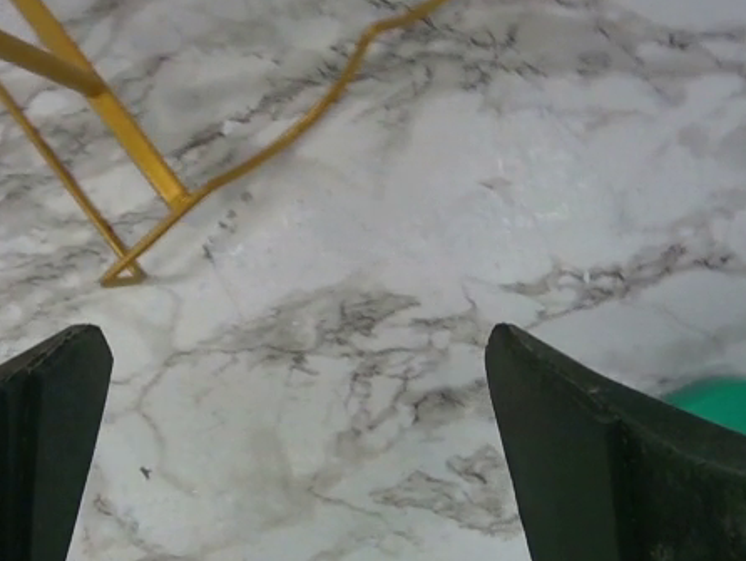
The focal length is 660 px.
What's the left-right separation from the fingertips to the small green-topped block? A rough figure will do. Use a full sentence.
The side offset from the fingertips to the small green-topped block works out to 18 centimetres to the right.

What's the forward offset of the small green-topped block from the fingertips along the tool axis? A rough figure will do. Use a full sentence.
In the pointing direction, the distance still to close between the jaws and the small green-topped block is 5 centimetres.

